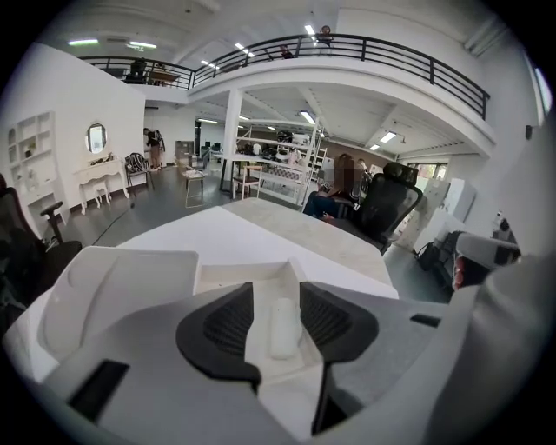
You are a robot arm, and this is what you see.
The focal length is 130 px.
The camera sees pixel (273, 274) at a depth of 0.25 m.
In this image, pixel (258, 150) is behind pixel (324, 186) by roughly 1.60 m.
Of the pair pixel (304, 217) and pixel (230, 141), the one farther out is pixel (230, 141).
